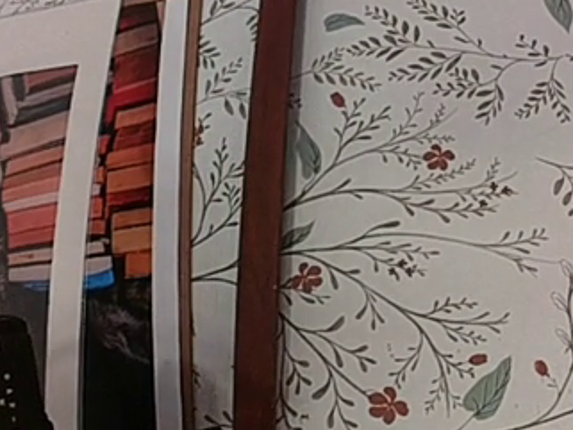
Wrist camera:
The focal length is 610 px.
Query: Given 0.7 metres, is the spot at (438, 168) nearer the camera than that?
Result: yep
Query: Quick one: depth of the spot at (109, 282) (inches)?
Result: Depth: 13.4 inches.
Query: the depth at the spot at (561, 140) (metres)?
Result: Around 0.283 metres.
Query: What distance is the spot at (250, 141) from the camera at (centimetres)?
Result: The spot at (250, 141) sits about 31.8 centimetres away.
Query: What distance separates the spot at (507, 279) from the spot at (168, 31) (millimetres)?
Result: Best guess: 248 millimetres.
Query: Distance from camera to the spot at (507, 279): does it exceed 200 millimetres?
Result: yep
